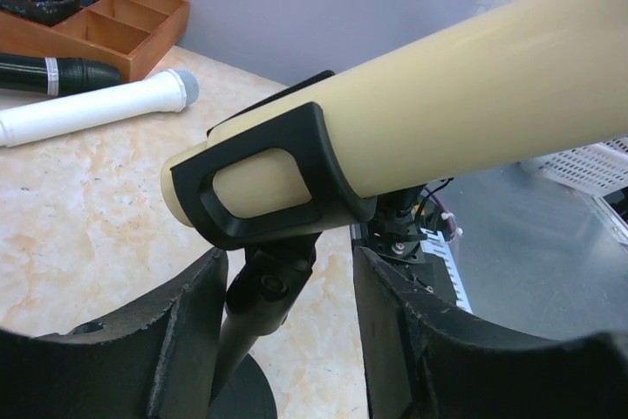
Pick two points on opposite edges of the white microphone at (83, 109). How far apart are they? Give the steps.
Physical span ~ 3.2 cm
Edges: (80, 94), (87, 128)
Span in pixels = sqrt((87 - 80)**2 + (128 - 94)**2) = 35 px
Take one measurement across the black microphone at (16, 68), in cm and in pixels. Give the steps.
Physical span ~ 3.3 cm
Edges: (14, 89), (18, 55)
Span in pixels = sqrt((18 - 14)**2 + (89 - 55)**2) = 34 px
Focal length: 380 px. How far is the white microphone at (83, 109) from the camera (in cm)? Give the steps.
Depth = focal length * physical span / span in pixels = 380 * 3.2 / 35 = 34.7 cm
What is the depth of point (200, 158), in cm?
9.6
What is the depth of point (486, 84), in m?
0.07
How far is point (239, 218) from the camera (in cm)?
10.1
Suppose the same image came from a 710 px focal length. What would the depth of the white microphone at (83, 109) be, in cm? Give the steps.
Depth = focal length * physical span / span in pixels = 710 * 3.2 / 35 = 64.9 cm
